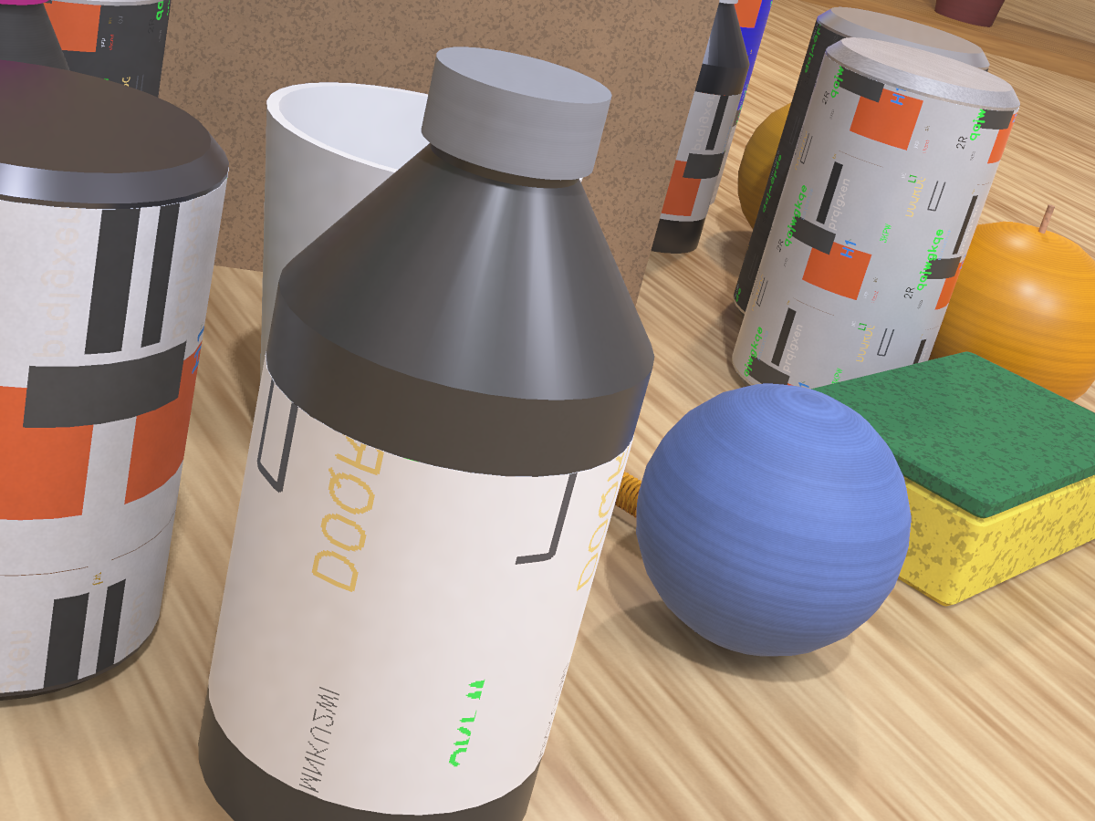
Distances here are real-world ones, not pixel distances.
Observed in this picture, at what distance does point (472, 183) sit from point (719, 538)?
0.432 ft

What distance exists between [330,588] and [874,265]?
297 mm

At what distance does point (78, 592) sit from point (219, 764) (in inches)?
1.70

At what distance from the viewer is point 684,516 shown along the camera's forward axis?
363mm

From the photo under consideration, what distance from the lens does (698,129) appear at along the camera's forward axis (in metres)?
0.656

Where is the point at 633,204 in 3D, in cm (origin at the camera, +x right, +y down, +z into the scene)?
(3.1, -7.5, 57.0)

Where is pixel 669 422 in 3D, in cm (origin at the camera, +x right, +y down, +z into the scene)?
(4.0, 0.4, 51.2)

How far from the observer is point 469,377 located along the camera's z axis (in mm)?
249

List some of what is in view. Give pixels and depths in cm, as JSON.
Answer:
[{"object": "ball", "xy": [773, 520], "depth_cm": 35.4}, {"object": "sponge", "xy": [980, 469], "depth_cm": 44.3}]

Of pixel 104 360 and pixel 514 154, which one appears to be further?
pixel 104 360

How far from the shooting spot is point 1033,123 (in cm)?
119.7

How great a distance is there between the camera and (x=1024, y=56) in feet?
4.887

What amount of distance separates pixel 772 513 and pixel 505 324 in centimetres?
12.3

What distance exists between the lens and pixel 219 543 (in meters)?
0.381

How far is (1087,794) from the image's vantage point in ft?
1.215

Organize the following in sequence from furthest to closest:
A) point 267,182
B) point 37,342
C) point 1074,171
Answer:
point 1074,171
point 267,182
point 37,342

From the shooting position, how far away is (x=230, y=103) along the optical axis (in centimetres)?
52.0

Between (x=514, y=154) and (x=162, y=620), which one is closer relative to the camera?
(x=514, y=154)
